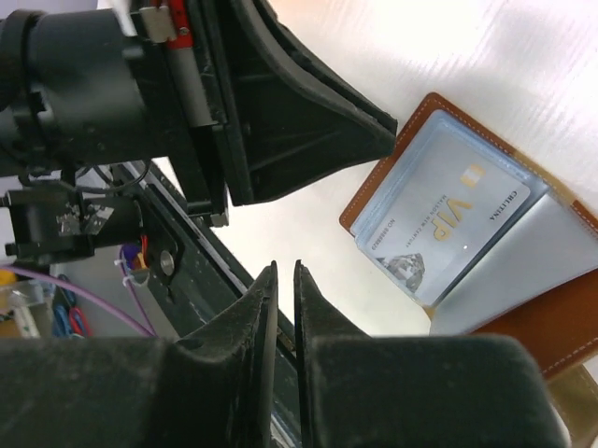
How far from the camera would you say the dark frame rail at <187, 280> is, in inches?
16.6 in
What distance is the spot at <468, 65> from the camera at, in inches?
7.8 in
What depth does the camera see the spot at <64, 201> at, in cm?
38.2 cm
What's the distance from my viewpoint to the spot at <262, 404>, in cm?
9.4 cm
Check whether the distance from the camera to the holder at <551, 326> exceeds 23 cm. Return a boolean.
false
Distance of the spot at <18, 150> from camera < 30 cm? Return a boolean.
true
